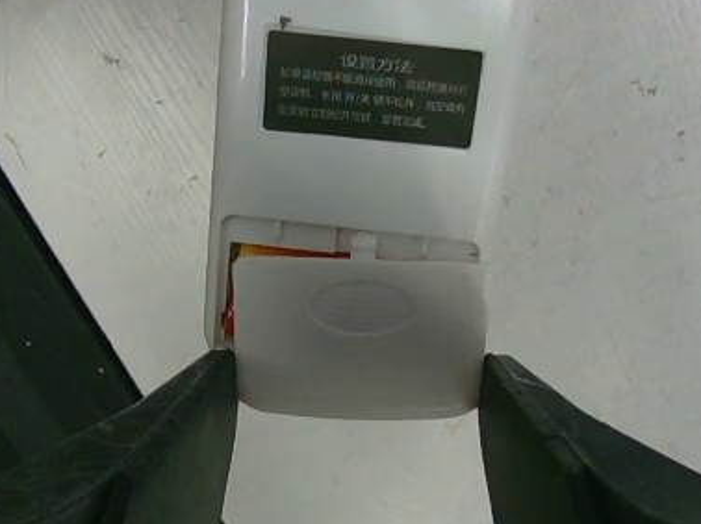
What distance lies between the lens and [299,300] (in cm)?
13.6

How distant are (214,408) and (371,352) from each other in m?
0.032

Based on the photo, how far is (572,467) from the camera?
8.4 centimetres

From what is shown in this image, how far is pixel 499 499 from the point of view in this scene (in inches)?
4.85

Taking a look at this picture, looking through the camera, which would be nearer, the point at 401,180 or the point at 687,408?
the point at 401,180

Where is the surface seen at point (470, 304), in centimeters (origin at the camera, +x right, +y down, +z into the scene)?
(2.2, 0.8, 13.6)

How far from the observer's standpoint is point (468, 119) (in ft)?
0.406

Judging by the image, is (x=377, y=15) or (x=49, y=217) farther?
(x=49, y=217)

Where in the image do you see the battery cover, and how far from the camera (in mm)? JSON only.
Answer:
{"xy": [364, 336], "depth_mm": 138}

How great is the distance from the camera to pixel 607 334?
340 mm

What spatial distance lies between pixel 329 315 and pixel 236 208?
2.6 cm

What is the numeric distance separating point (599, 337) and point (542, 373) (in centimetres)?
3.2

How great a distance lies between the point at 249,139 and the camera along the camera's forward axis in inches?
4.95

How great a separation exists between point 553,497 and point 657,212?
0.268 metres

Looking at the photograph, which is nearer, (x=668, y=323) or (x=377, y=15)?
(x=377, y=15)

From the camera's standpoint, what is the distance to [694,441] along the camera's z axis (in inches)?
13.97

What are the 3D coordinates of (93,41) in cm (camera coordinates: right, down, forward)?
(-10.6, -9.2, 30.6)

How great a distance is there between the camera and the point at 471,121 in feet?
0.406
